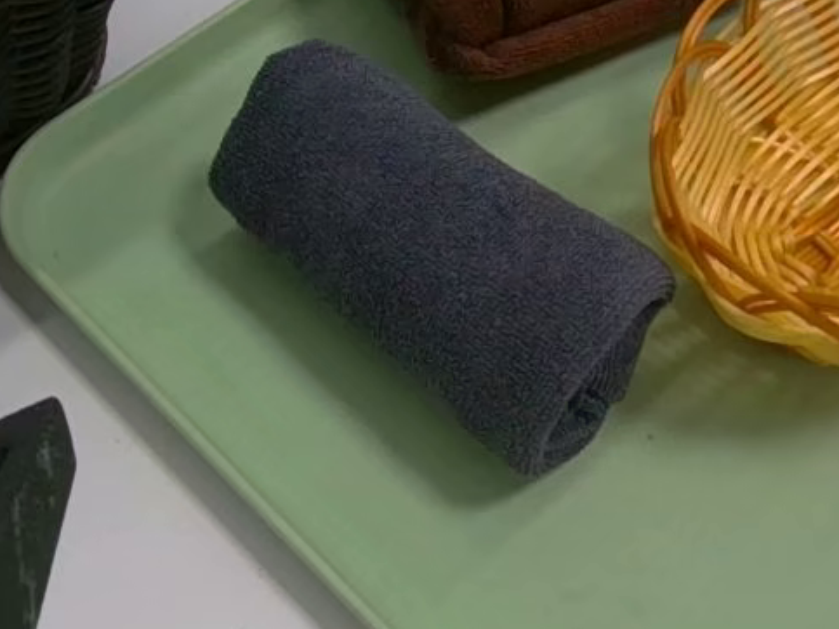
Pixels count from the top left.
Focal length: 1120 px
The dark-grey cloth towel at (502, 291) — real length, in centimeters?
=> 11.9 centimeters
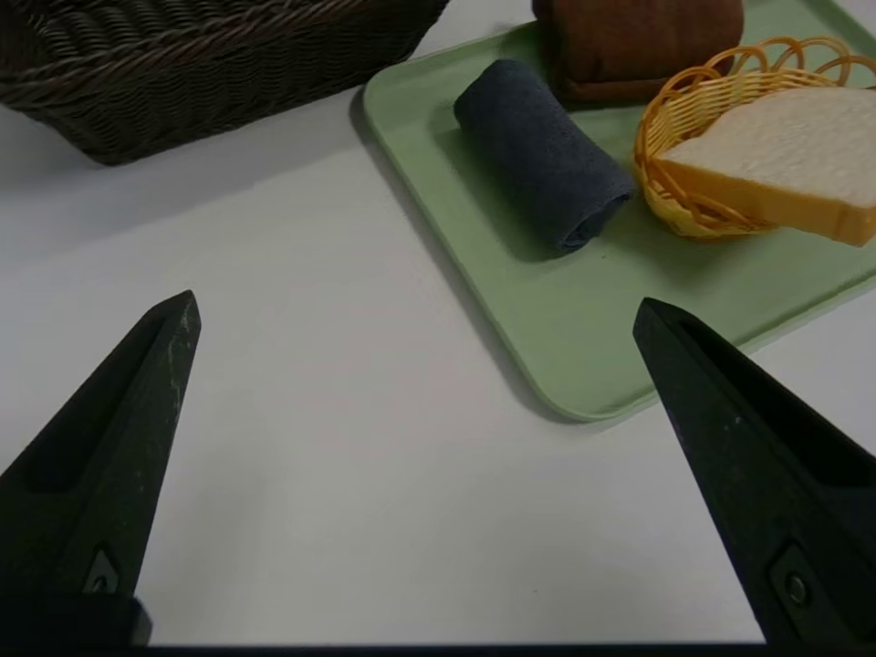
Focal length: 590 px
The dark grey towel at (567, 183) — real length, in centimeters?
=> 11.6 centimeters
